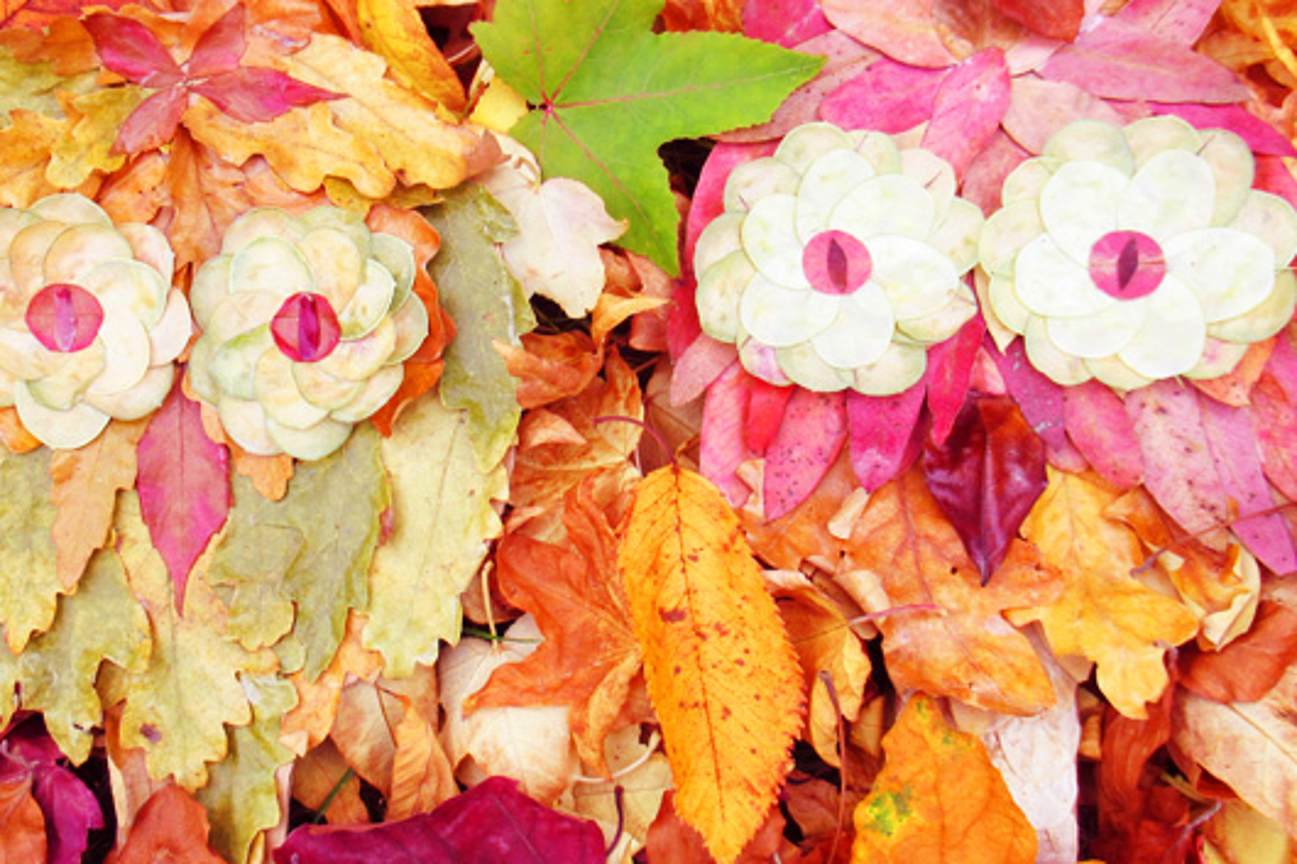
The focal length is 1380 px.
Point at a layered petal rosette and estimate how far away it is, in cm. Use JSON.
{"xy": [1139, 255], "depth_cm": 33.6}
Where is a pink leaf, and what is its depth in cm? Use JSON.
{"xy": [182, 485], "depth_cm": 34.6}
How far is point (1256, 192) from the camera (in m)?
0.34
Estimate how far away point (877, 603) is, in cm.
36.4
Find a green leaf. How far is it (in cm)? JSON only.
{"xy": [478, 314], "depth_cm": 34.4}
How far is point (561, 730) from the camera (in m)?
0.37
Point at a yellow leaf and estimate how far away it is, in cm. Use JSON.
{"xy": [713, 654], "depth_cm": 34.3}
